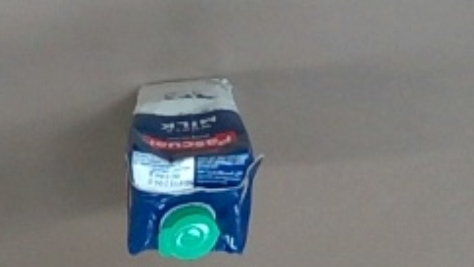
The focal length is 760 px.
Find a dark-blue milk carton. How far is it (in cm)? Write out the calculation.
Location: (194, 161)
Edges: (129, 167), (254, 169)
Size in pixels = √((254 - 129)² + (169 - 167)²) = 125 px
True size ≈ 7.0 cm
Depth = focal length · true size / size in pixels = 760 · 7.0 / 125 = 42.6 cm
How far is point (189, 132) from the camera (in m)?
0.465
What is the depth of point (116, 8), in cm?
60.1
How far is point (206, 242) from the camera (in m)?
0.425
